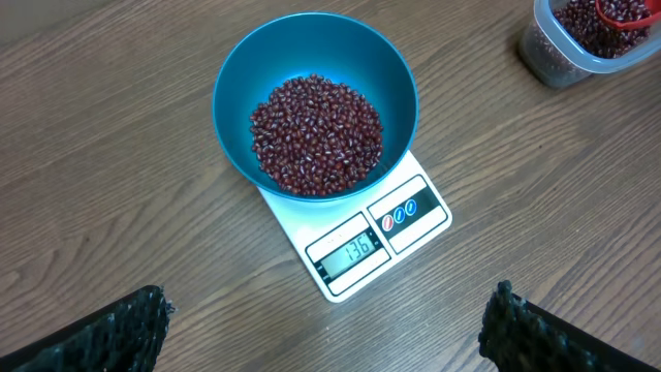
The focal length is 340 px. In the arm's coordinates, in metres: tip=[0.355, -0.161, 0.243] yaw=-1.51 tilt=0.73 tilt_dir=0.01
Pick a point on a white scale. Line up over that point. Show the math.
White scale: at (354, 234)
Going straight down, the gripper lands at: (318, 288)
Offset right in the image ≈ 0.034 m
Offset up in the image ≈ 0.051 m
Image right, in the arm's axes = (cos(yaw), sin(yaw)) = (cos(-1.51), sin(-1.51)) = (0.061, -0.998)
Image up, in the arm's axes = (-sin(yaw), cos(yaw)) = (0.998, 0.061)
Move = offset right * image right + offset up * image up = 0.034 * (0.061, -0.998) + 0.051 * (0.998, 0.061) = (0.053, -0.031) m
New position = tip + move = (0.355, -0.161) + (0.053, -0.031) = (0.408, -0.192) m
Length of the move = sqrt(0.053^2 + (-0.031)^2) = 0.061 m
Already lined up (within 0.02 m)? 0.061 >= 0.02, so no
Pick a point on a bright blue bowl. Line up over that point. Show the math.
Bright blue bowl: at (320, 42)
Going straight down, the gripper lands at: (318, 288)
Offset right in the image ≈ -0.002 m
Offset up in the image ≈ 0.223 m
Image right, in the arm's axes = (cos(yaw), sin(yaw)) = (cos(-1.51), sin(-1.51)) = (0.061, -0.998)
Image up, in the arm's axes = (-sin(yaw), cos(yaw)) = (0.998, 0.061)
Move = offset right * image right + offset up * image up = -0.002 * (0.061, -0.998) + 0.223 * (0.998, 0.061) = (0.222, 0.016) m
New position = tip + move = (0.355, -0.161) + (0.222, 0.016) = (0.577, -0.145) m
Length of the move = sqrt(0.222^2 + 0.016^2) = 0.223 m
Already lined up (within 0.02 m)? 0.223 >= 0.02, so no
